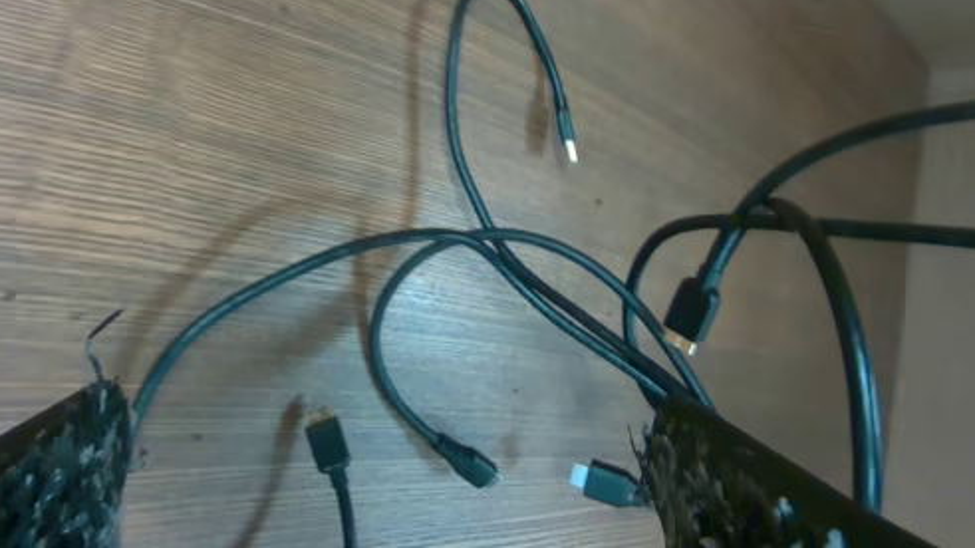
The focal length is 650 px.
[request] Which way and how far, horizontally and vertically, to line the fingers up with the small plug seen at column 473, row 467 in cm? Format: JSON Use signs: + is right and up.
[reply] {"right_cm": 4.1, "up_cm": -21.2}
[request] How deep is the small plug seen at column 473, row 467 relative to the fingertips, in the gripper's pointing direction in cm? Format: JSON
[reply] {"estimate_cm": 17.4}
